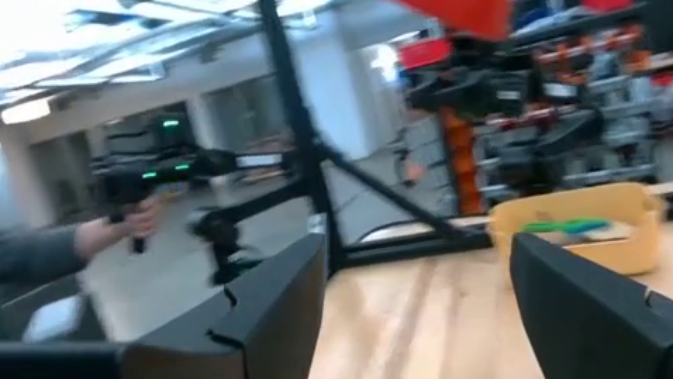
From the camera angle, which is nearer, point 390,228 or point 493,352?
point 493,352

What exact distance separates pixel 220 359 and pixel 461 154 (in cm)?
266.5

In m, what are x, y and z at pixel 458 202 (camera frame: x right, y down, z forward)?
(0.722, 0.074, 2.662)

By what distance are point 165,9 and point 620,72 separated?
4.442 metres

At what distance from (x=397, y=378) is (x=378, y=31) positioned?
5158 millimetres

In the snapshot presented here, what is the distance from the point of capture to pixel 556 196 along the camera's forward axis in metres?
0.641

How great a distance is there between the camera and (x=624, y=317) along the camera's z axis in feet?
0.207

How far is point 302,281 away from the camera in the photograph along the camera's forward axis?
0.280 feet

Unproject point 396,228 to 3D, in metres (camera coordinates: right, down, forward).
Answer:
(0.120, 0.077, 0.902)

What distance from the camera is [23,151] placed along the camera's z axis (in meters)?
5.100

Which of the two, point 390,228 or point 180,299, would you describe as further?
point 180,299

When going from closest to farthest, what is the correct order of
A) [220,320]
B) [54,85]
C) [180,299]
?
1. [220,320]
2. [180,299]
3. [54,85]

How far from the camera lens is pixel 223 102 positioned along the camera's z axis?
5283mm

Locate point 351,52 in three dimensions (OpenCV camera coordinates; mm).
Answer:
(180, -1586, 5260)

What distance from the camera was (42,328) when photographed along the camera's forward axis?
113.5cm

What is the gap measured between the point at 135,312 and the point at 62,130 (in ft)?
9.438

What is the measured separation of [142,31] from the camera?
5005 mm

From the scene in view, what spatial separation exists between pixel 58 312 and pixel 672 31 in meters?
3.775

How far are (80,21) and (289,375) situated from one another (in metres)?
5.591

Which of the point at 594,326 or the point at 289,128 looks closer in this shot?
the point at 594,326

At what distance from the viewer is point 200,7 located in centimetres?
496.3

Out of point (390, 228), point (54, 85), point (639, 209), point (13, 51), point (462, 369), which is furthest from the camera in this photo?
point (54, 85)

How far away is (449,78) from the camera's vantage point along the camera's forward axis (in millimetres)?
604
